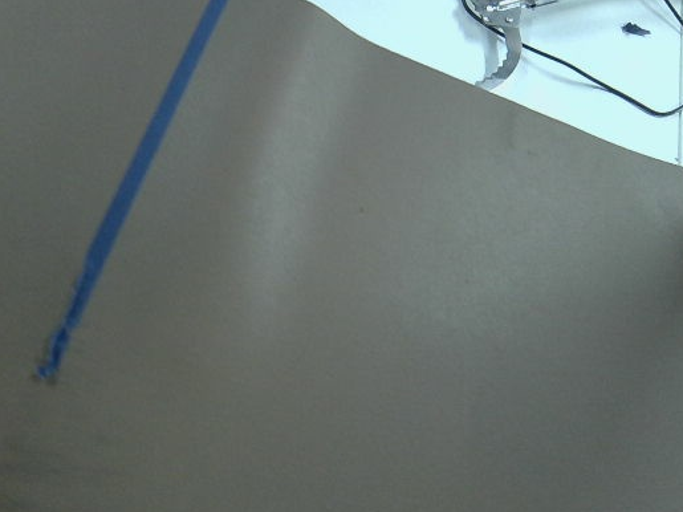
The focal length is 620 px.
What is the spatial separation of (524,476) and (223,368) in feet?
0.53

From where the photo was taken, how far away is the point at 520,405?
1.092ft

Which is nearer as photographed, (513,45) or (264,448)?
(264,448)

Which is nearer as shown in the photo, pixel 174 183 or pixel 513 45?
pixel 174 183

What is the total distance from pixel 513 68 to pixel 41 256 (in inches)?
16.49

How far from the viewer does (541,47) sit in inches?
23.08

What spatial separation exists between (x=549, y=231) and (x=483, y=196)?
0.150 ft

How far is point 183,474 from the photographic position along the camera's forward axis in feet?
0.91

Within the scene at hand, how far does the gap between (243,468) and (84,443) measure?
0.07 meters

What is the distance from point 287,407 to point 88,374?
94 mm

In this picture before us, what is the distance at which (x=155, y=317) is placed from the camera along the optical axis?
0.30 meters

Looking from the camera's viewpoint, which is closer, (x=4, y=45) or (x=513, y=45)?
(x=4, y=45)

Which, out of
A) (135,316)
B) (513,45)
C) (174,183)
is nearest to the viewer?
(135,316)

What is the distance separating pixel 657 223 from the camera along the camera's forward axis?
403 millimetres

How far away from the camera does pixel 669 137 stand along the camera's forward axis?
0.59 m

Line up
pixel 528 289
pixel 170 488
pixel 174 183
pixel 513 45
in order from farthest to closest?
pixel 513 45 > pixel 528 289 > pixel 174 183 > pixel 170 488

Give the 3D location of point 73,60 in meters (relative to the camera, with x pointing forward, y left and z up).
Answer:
(0.334, 0.149, 0.109)

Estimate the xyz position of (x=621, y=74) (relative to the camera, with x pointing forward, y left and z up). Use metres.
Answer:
(0.601, -0.270, 0.175)

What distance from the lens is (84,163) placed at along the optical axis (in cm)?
31.5

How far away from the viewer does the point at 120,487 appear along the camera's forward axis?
10.60 inches

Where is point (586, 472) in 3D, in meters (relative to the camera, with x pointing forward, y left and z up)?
(0.329, -0.127, -0.112)

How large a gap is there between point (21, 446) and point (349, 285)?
171mm

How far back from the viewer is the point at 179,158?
330 mm
